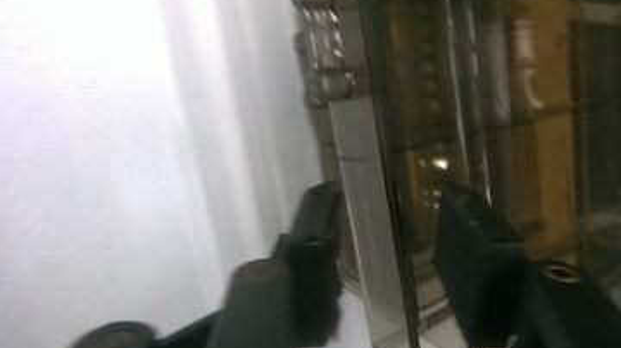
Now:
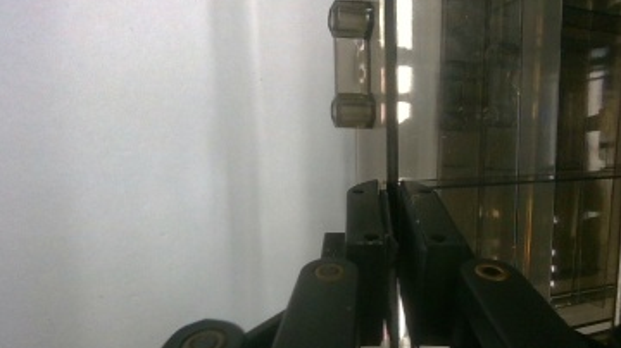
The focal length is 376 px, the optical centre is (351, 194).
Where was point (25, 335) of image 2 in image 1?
out of view
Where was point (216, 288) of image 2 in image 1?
[88, 327]
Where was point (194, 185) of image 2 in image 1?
[27, 222]
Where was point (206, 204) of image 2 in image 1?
[49, 240]
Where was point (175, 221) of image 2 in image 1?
[13, 267]
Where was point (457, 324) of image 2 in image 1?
on the gripper
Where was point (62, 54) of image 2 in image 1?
out of view
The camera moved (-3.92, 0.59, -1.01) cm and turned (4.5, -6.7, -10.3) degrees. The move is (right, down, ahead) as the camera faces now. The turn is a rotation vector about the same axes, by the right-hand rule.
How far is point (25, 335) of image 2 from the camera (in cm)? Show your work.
In image 1: out of view, so can't triangulate
Estimated depth ≈ 15.3 cm
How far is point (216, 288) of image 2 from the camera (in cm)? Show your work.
In image 1: (88, 327)
Lens distortion: small
Without the rotation = (88, 327) rotated by (-4.5, 6.7, 10.3) degrees = (123, 306)
Shift in x = 123 − 216 = -93 px
Pixels from centre = 123 − 351 = -228 px
Depth = (focal length × move right − pixels from centre × move ahead) / shift = (376 × (-3.92) − (-228) × (-1.01)) / (-93) = (-1473.92 − 230.28) / (-93) = -1704.2 / (-93) = 18.3 cm
